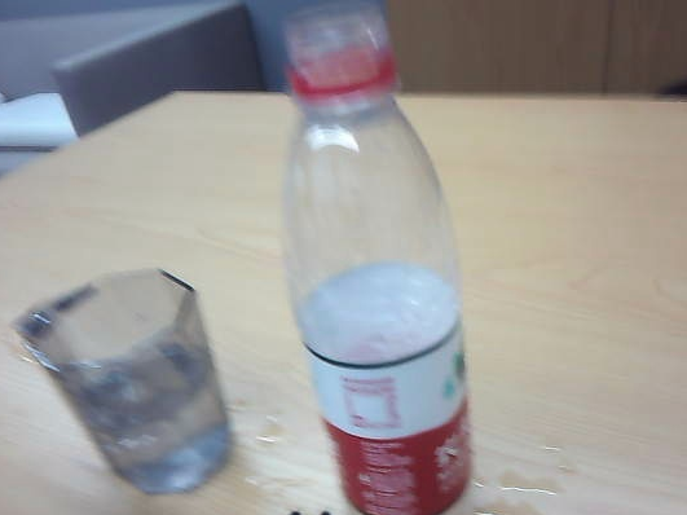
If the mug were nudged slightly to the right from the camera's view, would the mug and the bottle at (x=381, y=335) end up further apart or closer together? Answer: Closer together
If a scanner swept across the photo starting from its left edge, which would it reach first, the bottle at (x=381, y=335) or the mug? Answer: The mug
